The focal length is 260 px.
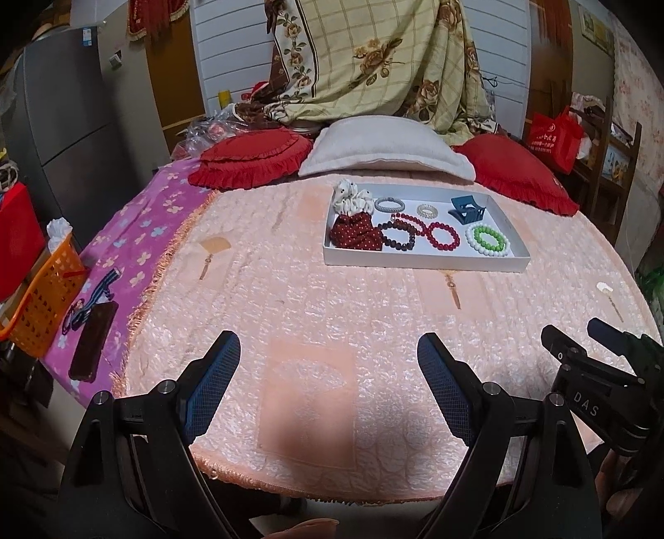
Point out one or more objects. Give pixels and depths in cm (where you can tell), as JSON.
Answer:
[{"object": "dark flat case", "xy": [93, 345]}, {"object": "white pillow", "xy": [386, 149], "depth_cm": 53.3}, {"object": "red bag", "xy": [554, 137]}, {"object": "orange basket", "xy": [46, 299]}, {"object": "tray", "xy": [423, 261], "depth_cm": 34.6}]

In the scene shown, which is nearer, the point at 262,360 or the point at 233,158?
the point at 262,360

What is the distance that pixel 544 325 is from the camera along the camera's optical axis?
26.1 centimetres

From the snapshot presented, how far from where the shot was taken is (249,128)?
87.8cm

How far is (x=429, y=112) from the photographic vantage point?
915 mm

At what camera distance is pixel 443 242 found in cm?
39.0

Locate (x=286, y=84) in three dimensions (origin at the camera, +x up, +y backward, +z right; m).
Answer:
(0.837, -0.911, -0.187)

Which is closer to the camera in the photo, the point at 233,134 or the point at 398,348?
the point at 398,348

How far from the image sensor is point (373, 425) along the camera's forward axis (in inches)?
8.38

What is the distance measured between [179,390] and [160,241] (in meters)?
0.517

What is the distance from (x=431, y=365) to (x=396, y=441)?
0.161 m

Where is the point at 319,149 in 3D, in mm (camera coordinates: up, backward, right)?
(303, -579, -22)

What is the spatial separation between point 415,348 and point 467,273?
0.519ft

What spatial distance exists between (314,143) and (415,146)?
274 mm

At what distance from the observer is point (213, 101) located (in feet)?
3.429

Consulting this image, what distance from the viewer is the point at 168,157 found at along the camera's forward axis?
4.181ft

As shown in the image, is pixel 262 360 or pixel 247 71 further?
pixel 247 71

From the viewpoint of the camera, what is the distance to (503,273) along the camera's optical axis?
33.8 centimetres
